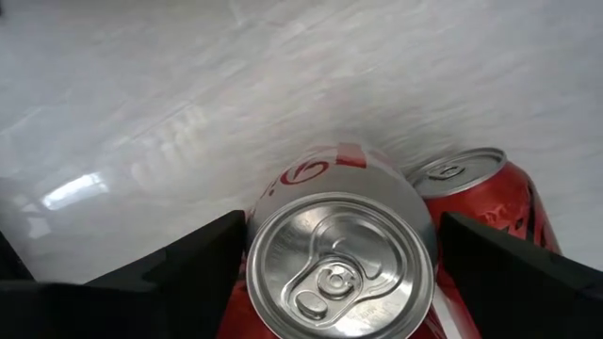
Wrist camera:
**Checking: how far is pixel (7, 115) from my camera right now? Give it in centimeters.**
Around 22.4 centimeters.

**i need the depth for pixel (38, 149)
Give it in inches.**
Around 9.0 inches.

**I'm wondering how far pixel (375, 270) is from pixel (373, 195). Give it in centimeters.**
Around 2.2 centimeters.

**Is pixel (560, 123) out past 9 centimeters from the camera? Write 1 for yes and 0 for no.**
1

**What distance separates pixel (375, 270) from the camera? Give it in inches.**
Around 3.5 inches.

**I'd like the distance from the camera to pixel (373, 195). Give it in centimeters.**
Around 8.8 centimeters.

